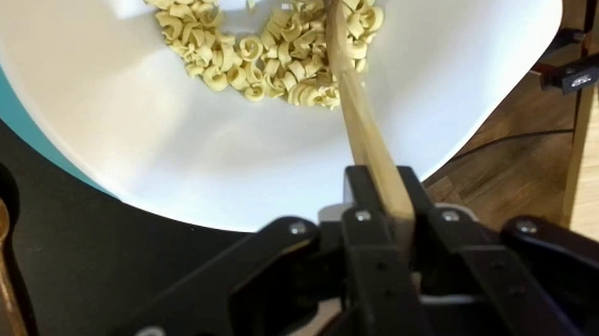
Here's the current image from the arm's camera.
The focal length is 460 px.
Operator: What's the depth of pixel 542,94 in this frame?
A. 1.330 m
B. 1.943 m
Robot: A
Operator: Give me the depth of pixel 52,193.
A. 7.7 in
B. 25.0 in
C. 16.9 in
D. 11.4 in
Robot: C
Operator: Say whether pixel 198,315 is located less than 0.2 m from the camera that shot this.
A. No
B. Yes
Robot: B
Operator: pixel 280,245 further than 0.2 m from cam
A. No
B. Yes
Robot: A
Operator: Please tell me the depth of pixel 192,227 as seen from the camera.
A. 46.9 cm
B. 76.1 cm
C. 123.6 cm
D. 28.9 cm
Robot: A
